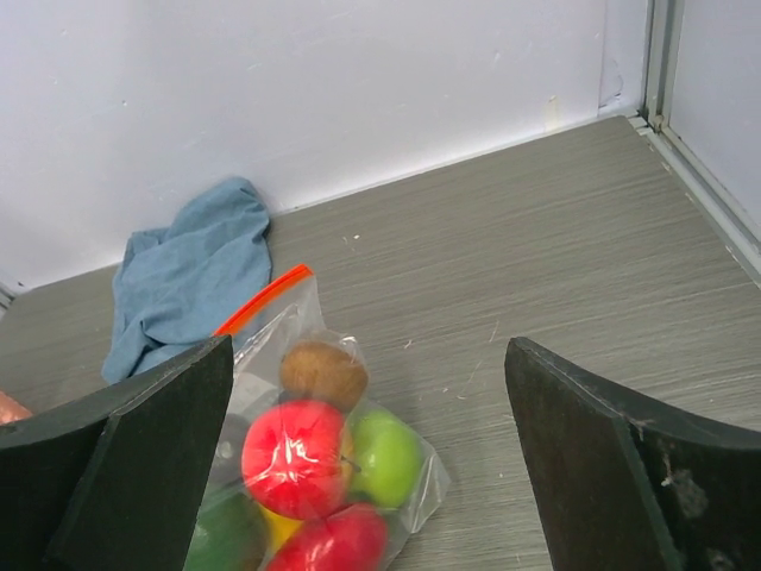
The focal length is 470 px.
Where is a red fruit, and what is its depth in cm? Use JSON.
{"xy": [345, 541], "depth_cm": 31.9}
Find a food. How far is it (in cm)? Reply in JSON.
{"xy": [318, 369], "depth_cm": 34.6}
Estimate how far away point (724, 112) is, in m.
0.493
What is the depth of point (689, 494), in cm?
6.3
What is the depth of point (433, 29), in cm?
59.0
